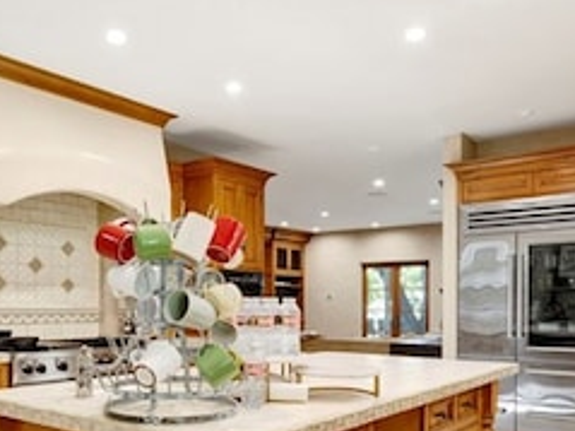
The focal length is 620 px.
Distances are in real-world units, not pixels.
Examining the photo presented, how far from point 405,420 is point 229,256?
1093mm

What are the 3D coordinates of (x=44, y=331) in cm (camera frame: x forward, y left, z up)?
(456, 187, -89)

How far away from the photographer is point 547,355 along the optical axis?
5069 millimetres

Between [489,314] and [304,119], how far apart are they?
2.28 meters

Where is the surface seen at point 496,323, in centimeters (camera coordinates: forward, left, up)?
(531, -177, -95)

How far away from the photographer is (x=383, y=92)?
472 centimetres

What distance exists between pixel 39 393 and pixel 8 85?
260 cm

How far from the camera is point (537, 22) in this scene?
3606 mm

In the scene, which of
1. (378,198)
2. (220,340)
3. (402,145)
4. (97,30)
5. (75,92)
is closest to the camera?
(220,340)

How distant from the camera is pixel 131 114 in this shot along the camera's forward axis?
4.74m

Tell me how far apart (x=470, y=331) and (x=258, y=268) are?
2236 mm

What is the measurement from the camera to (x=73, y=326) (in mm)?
4780

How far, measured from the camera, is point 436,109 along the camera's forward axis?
16.7ft

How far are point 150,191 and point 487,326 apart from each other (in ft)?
9.98

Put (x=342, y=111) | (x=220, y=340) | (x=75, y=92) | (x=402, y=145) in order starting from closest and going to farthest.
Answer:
(x=220, y=340) → (x=75, y=92) → (x=342, y=111) → (x=402, y=145)

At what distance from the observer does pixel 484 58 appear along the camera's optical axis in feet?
13.4

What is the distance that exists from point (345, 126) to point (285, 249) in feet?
21.5

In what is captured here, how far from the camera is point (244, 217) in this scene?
231 inches

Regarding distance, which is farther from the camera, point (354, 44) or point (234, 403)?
point (354, 44)

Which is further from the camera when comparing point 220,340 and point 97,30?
point 97,30

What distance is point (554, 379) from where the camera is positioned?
16.5 feet

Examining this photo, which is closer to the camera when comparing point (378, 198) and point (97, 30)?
point (97, 30)

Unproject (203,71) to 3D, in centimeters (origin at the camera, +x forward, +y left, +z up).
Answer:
(420, 56, 90)
